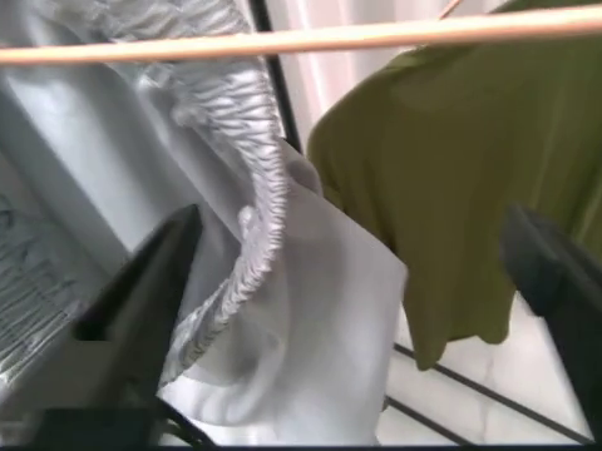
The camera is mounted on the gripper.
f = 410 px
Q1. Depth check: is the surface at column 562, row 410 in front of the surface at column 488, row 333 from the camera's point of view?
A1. No.

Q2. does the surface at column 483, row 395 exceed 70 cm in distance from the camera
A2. Yes.

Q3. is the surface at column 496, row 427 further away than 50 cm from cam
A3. Yes.

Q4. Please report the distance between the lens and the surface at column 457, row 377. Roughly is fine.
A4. It's roughly 106 cm from the lens.

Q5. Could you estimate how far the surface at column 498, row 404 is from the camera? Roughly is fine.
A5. Around 100 cm.

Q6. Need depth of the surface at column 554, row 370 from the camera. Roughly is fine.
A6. Close to 102 cm.

